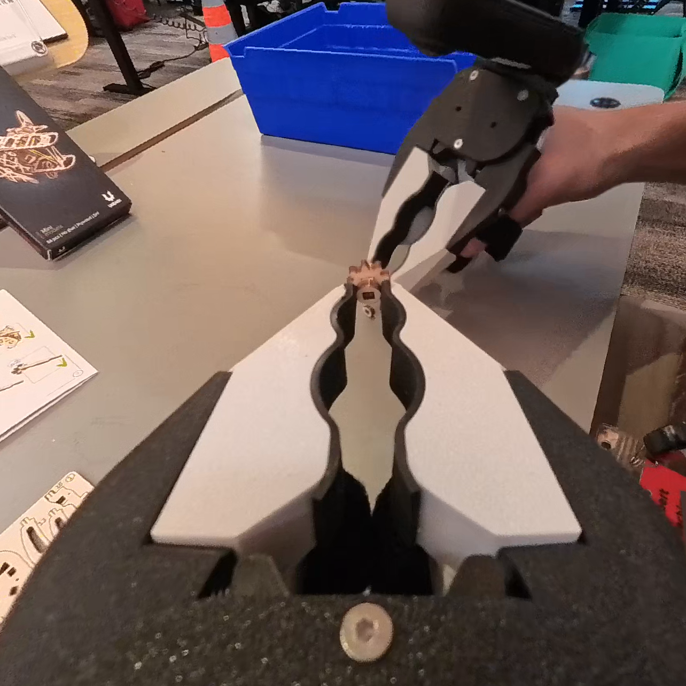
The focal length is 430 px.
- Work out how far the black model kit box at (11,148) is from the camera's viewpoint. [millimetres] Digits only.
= 405
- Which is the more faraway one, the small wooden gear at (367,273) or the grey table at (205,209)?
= grey table
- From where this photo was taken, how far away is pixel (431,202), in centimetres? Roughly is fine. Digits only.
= 29
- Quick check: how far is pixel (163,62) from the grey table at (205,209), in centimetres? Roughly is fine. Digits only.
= 344
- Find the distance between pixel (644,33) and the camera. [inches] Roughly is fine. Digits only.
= 74
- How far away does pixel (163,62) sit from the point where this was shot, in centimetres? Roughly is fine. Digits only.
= 312
